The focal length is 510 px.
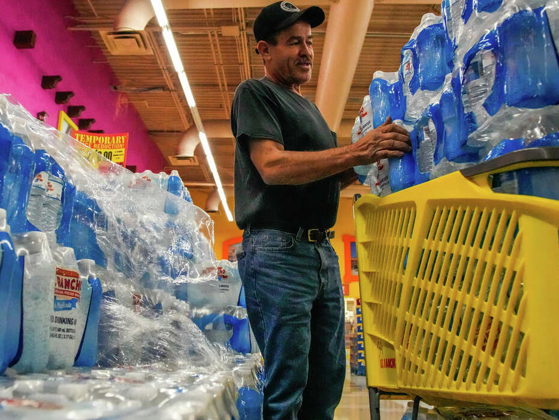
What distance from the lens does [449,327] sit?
1015 millimetres

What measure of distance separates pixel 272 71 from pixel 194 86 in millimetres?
8120

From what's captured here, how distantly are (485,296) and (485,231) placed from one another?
16 cm

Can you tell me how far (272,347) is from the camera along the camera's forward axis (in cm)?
154

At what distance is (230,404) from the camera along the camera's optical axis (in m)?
1.14

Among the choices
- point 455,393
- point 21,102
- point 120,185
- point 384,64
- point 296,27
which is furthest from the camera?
point 384,64

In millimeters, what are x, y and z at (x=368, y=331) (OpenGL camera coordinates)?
(240, -327, -1371)

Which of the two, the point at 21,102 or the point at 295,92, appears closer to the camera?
the point at 295,92

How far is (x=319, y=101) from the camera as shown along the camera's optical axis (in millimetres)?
7778

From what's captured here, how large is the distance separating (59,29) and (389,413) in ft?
20.4

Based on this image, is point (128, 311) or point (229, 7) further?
point (229, 7)

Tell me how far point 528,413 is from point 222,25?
6.89 m

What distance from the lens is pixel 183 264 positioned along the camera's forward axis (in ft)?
8.98

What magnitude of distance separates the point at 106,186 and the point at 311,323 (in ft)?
3.52

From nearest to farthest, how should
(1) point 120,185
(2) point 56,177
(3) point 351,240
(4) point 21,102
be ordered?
(2) point 56,177, (1) point 120,185, (4) point 21,102, (3) point 351,240

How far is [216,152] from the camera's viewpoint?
44.4 feet

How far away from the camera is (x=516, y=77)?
0.98m

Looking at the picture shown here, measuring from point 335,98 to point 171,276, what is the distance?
213 inches

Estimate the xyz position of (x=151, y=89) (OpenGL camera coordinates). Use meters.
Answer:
(-2.39, 2.25, -9.44)

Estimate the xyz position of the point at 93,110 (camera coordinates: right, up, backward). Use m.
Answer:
(-3.01, 1.61, -8.12)

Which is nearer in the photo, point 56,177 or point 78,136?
point 56,177

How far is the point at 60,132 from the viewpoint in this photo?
2067 mm

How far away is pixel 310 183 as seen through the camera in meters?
1.72
